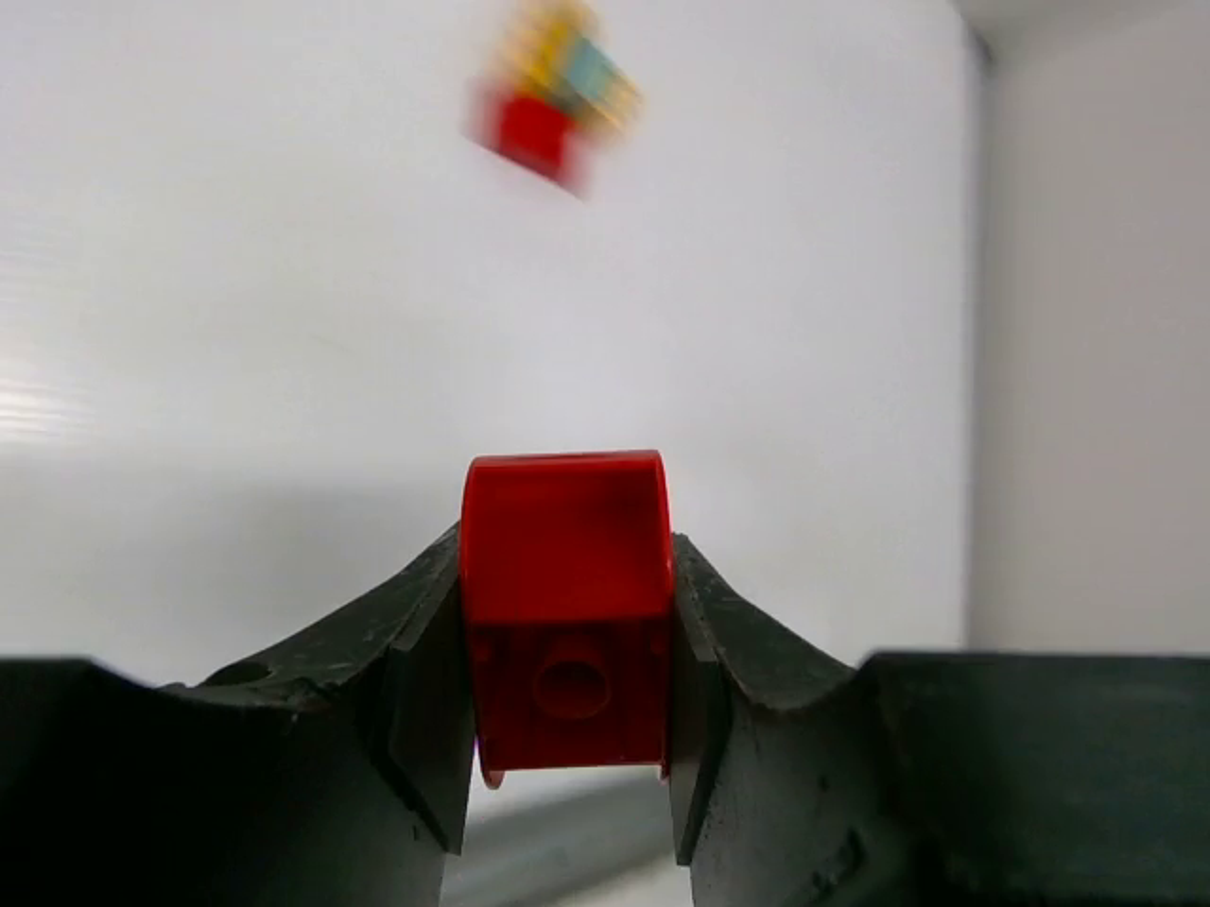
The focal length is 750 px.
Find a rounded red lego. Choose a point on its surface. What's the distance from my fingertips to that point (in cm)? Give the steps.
Where the fingertips would meet: at (574, 543), depth ≈ 14.9 cm
Rounded red lego: at (564, 567), depth ≈ 11.6 cm
Forward = object depth − fingertip depth = 11.6 − 14.9 = -3.3 cm
Right of the fingertips ≈ 0.0 cm
Down from the fingertips ≈ 0.0 cm
Distance = √(forward² + right² + down²) = √((-3.3)² + 0.0² + 0.0²) = 3.3 cm
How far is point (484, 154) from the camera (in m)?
0.403
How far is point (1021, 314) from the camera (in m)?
0.778
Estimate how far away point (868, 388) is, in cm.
66.1
